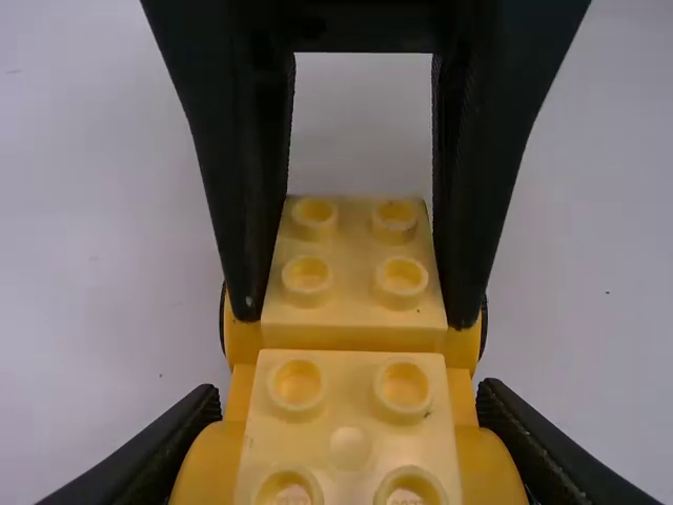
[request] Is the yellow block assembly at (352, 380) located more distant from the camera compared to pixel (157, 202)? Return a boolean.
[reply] false
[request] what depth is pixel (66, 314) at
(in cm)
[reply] Roughly 12.3 cm.
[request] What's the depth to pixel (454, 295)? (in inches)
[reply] Roughly 3.0 in.
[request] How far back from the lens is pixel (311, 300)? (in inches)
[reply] 2.9 in from the camera.
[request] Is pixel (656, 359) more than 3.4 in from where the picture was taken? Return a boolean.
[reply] true
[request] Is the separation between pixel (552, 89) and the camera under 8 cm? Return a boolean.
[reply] false
